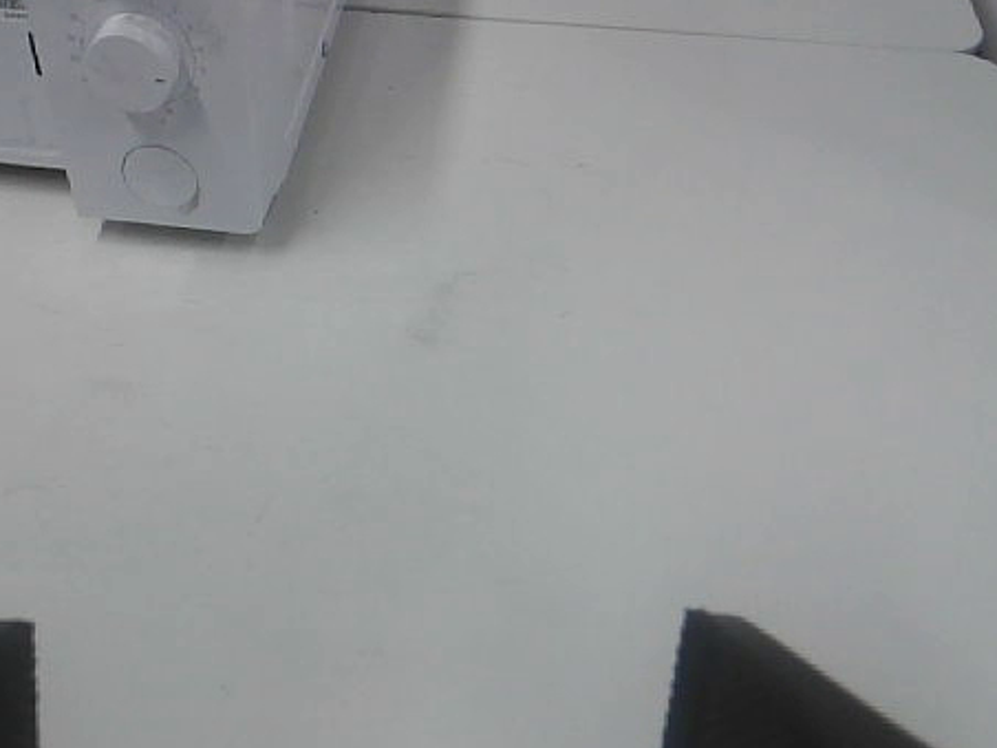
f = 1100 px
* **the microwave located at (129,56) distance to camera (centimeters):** 45
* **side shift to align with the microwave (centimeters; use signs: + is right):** -8
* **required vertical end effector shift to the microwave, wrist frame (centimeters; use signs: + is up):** 5
